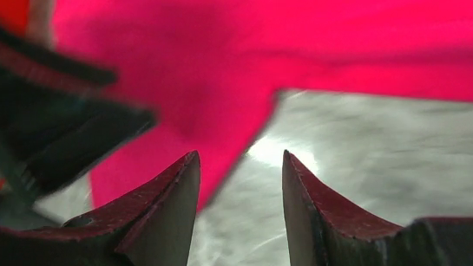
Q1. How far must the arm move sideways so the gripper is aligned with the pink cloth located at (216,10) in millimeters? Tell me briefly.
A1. Probably 21 millimeters left.

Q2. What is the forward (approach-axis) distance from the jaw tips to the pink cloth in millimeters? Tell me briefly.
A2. About 134 millimeters along the axis.

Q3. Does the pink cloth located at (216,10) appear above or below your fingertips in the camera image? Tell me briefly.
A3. The pink cloth located at (216,10) appears above the fingertips in the camera image.

